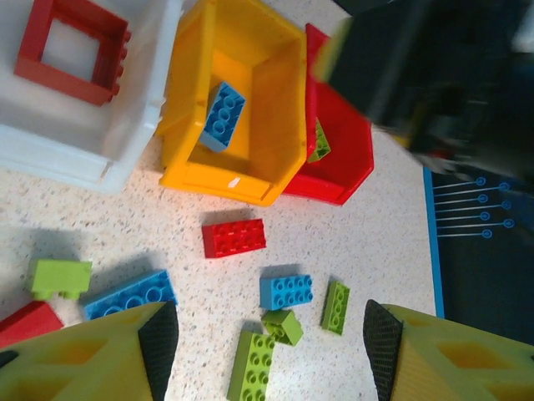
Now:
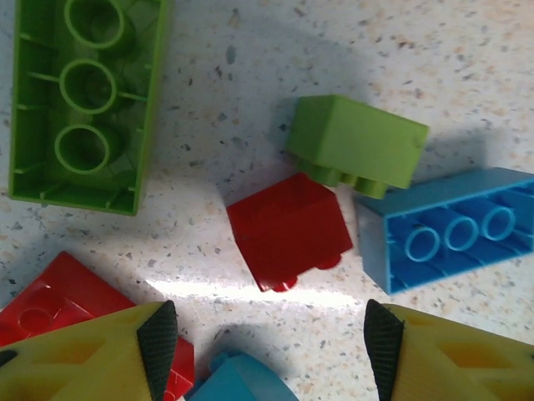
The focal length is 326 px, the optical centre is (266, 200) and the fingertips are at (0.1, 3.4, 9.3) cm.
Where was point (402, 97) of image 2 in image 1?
[94, 247]
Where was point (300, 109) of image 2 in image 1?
[29, 265]
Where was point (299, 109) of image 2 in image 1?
[29, 265]
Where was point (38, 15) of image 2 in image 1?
out of view
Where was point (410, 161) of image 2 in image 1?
[86, 278]
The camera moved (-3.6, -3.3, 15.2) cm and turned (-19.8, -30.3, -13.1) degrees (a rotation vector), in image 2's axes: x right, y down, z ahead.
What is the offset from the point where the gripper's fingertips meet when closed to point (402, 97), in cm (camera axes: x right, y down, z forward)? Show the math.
In image 1: (94, 247)
Lens distortion: small
With the camera's turn undone = (94, 247) rotated by (19.8, 30.3, 13.1) degrees = (286, 115)
Disparity in x = 286 - 402 = -116 px
Pixels from centre = 286 - 266 = 20 px
Depth = (focal length · move right - pixels from centre · move ahead) / disparity = (326 · (-3.6) - 20 · 15.2) / (-116) = (-1173.6 - 304) / (-116) = -1477.6 / (-116) = 12.7 cm
Right of the camera = (x - centre x) · depth / focal length = (402 - 266) · 12.7 / 326 = 5.3 cm
Down from the camera = (y - centre y) · depth / focal length = (97 - 200) · 12.7 / 326 = -4.0 cm
From the fingertips = (right, down, depth) - fingertips = (5.3, -4.0, 12.7) - (0.1, 3.4, 9.3) = (5.2, -7.4, 3.4) cm
Would the fingertips close on that exact spot? no
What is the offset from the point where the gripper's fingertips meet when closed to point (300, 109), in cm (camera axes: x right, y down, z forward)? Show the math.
In image 1: (29, 265)
Lens distortion: too large to triangulate
Estimated depth ≈ 10.7 cm
Right of the camera = (x - centre x) · depth / focal length = (300 - 266) · 10.7 / 326 = 1.1 cm
Down from the camera = (y - centre y) · depth / focal length = (109 - 200) · 10.7 / 326 = -3.0 cm
From the fingertips = (right, down, depth) - fingertips = (1.1, -3.0, 10.7) - (0.1, 3.4, 9.3) = (1.0, -6.4, 1.4) cm
Would the fingertips close on that exact spot? no
